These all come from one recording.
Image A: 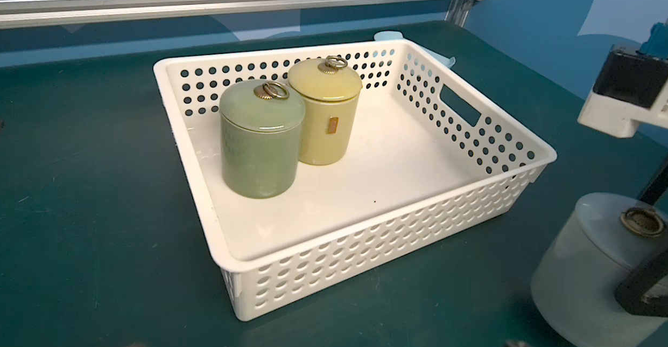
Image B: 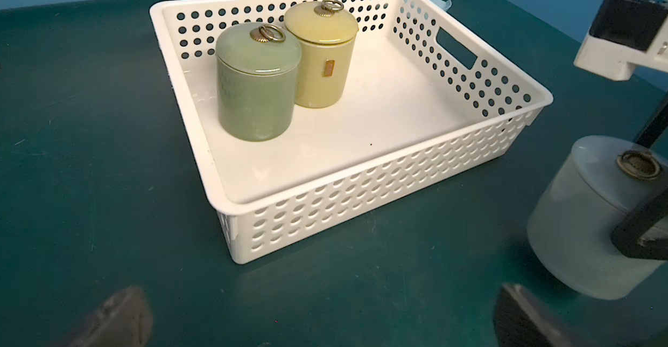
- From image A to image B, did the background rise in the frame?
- Yes.
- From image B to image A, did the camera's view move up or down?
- Up.
